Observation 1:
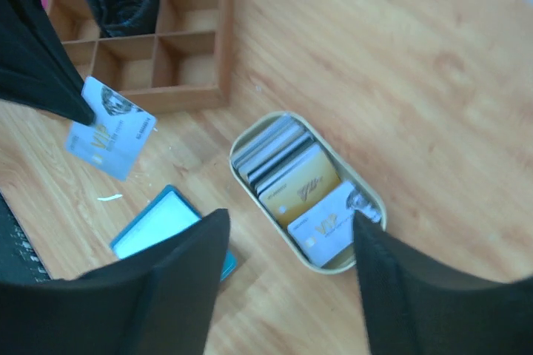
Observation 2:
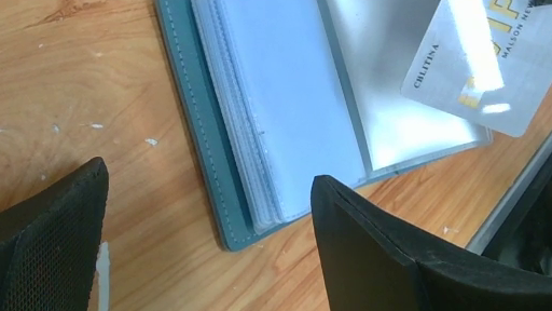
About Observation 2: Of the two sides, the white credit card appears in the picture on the right.
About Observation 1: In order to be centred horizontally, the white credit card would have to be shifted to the right.
